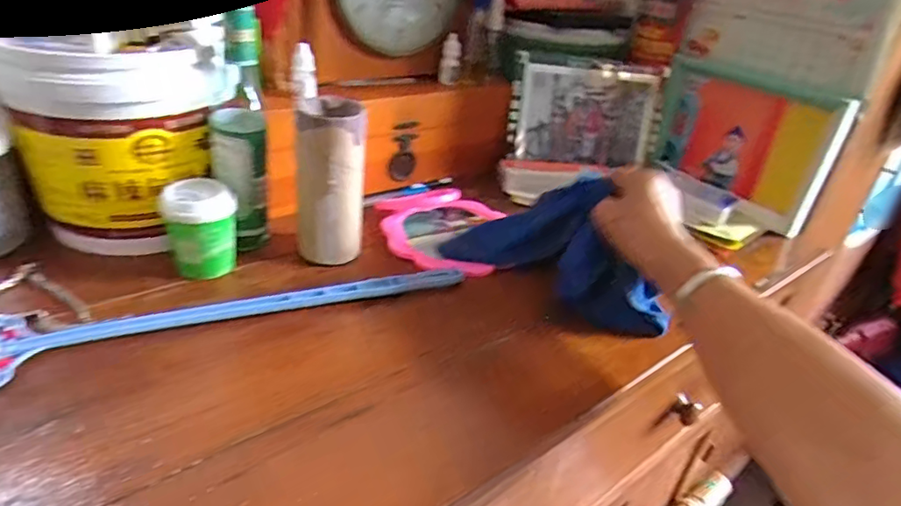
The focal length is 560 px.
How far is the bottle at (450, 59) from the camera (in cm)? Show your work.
Opposite edges: (455, 32), (445, 85)
Actual size ≈ 6.3 cm
Size in the image = sqrt((455 - 445)^2 + (85 - 32)^2) = 54 px
Depth = focal length * actual size / size in the image = 560 * 6.3 / 54 = 65.3 cm
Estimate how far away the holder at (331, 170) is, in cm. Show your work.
Opposite edges: (331, 95), (331, 265)
Actual size ≈ 15.6 cm
Size in the image = 265 - 95 = 170 px
Depth = focal length * actual size / size in the image = 560 * 15.6 / 170 = 51.4 cm
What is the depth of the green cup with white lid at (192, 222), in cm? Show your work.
Opposite edges: (197, 177), (197, 279)
Actual size ≈ 8.9 cm
Size in the image = 279 - 177 = 102 px
Depth = focal length * actual size / size in the image = 560 * 8.9 / 102 = 48.9 cm
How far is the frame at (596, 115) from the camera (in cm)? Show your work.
Opposite edges: (509, 103), (657, 120)
Actual size ≈ 19.0 cm
Size in the image = sqrt((657 - 509)^2 + (120 - 103)^2) = 149 px
Depth = focal length * actual size / size in the image = 560 * 19.0 / 149 = 71.4 cm
